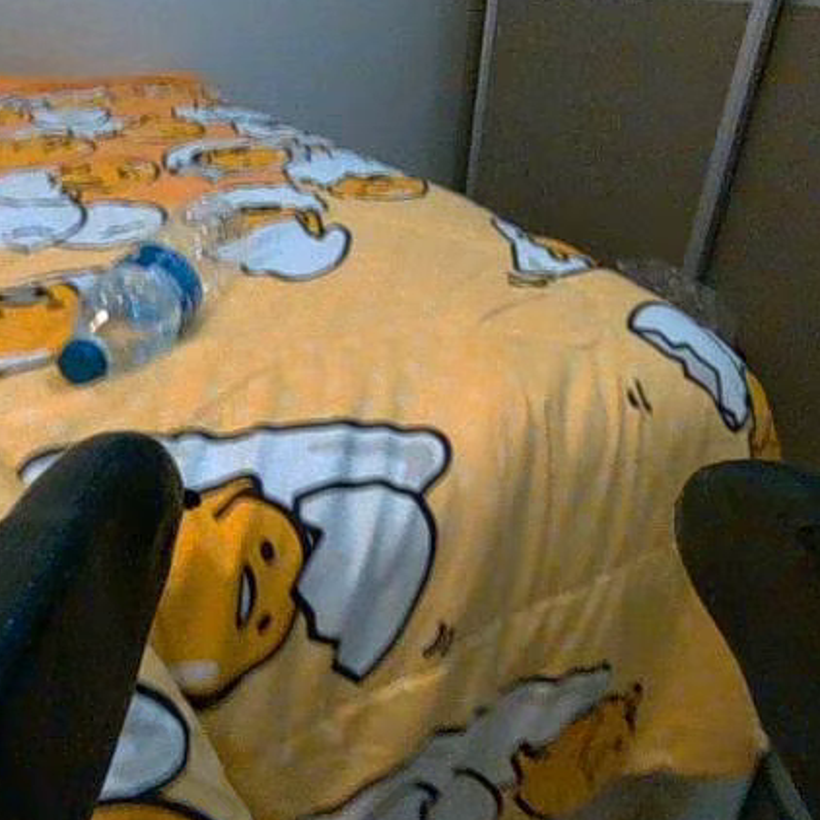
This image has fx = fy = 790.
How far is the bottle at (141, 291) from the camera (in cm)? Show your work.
Real size ≈ 6.2 cm
Endpoints: (118, 263), (179, 337)
Size in the image = √((179 − 118)² + (337 − 263)²) = 96 px
Depth = focal length × real size ÷ size in the image = 790 × 6.2 ÷ 96 = 51.0 cm
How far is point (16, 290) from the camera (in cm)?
56.7
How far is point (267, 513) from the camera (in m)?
0.42
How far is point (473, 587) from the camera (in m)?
0.47
